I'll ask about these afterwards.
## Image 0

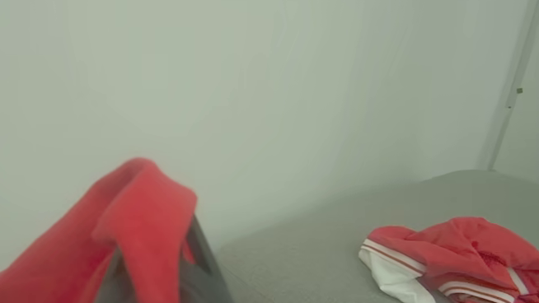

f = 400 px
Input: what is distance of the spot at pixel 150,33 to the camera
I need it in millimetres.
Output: Approx. 611 mm
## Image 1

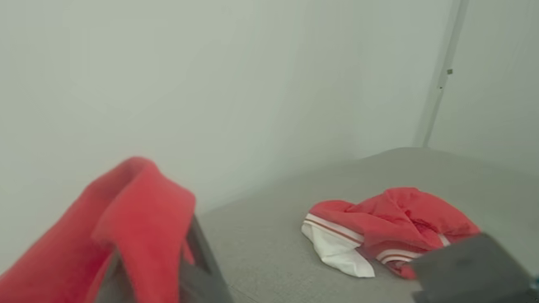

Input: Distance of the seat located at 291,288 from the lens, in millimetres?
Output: Approx. 529 mm
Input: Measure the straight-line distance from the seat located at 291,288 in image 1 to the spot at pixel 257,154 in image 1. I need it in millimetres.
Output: Approx. 559 mm
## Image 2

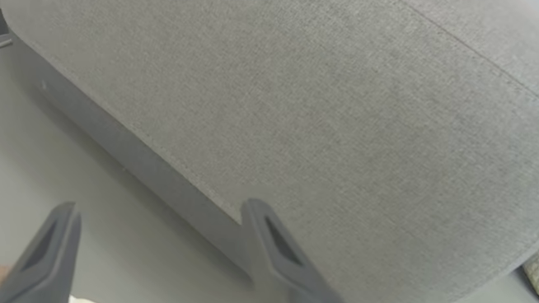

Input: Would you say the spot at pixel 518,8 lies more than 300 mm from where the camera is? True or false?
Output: True
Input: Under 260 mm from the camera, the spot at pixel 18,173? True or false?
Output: False
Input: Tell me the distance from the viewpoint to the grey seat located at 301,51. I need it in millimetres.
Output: Approx. 321 mm
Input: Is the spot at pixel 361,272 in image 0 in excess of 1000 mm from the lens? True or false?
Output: False
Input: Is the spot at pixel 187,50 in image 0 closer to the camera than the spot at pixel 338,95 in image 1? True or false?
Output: True
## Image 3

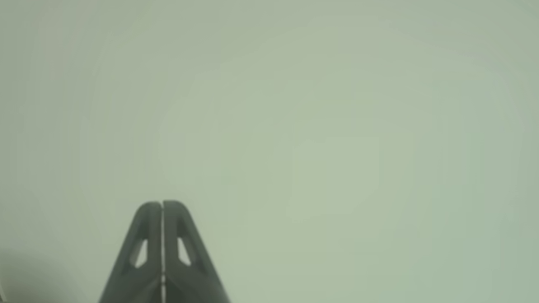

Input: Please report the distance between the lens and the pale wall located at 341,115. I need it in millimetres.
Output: Approx. 725 mm
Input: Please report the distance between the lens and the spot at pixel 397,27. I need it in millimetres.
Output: Approx. 675 mm
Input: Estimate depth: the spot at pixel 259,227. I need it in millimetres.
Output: Approx. 810 mm
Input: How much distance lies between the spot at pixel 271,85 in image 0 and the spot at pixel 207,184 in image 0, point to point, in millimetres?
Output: Approx. 236 mm
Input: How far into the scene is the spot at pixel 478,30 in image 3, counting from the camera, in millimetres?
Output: Approx. 699 mm
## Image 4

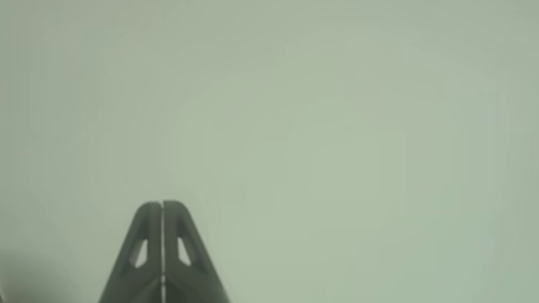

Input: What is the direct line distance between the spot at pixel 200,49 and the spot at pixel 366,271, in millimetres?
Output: Approx. 580 mm
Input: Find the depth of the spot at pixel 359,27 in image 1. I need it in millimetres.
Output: Approx. 1234 mm
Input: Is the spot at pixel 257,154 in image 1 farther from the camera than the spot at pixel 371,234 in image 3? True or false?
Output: True
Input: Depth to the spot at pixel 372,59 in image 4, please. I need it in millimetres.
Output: Approx. 690 mm
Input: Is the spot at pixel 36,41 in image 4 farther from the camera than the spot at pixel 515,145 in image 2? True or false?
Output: True
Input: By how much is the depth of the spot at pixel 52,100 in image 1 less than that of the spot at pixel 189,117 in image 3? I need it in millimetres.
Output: 123 mm
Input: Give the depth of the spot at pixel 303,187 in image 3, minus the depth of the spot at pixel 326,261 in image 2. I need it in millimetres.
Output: 411 mm
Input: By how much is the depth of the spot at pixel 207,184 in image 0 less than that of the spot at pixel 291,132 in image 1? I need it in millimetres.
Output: 360 mm
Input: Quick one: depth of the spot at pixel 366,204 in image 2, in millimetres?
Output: Approx. 338 mm
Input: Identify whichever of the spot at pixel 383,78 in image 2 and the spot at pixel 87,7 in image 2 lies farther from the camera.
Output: The spot at pixel 87,7 in image 2
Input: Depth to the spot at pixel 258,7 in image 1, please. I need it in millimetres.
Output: Approx. 874 mm
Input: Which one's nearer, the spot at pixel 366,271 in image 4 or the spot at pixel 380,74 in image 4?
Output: The spot at pixel 380,74 in image 4
